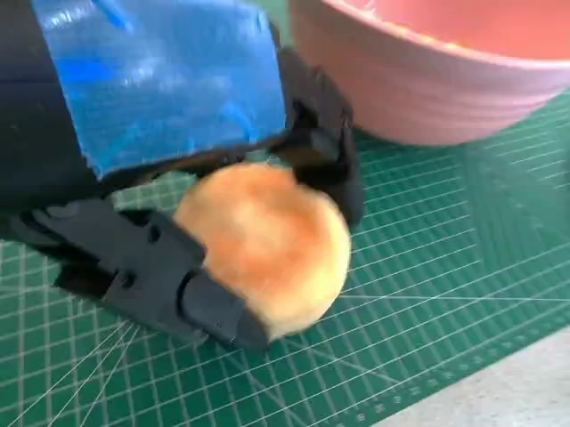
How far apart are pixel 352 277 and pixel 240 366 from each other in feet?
0.240

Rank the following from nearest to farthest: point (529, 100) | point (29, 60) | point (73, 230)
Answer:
point (29, 60), point (73, 230), point (529, 100)

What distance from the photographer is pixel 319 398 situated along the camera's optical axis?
0.150 metres

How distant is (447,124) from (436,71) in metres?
0.039

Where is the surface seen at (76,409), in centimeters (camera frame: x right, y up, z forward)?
(-8.2, -7.6, 13.6)

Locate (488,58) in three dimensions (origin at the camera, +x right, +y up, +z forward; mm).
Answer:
(87, 67, 147)

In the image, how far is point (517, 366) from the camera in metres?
0.170

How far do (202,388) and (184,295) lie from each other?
0.078m

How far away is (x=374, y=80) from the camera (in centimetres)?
17.6

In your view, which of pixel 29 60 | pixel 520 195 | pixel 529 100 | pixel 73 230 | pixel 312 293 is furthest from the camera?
pixel 520 195

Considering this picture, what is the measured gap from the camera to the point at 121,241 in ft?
0.256

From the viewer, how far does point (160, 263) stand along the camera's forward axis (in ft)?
0.282

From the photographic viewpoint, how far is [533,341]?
7.04 inches

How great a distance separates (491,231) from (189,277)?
7.85 inches

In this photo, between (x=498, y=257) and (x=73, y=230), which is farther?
(x=498, y=257)

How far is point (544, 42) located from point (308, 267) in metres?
0.240

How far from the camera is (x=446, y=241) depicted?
0.208 meters

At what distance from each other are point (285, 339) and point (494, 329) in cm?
11.0

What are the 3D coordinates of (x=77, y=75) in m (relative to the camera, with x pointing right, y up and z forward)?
(-0.031, 0.021, 0.051)

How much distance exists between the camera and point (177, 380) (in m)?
0.147

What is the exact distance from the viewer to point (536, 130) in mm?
287

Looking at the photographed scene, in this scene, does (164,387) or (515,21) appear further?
(515,21)

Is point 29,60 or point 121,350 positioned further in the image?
point 121,350
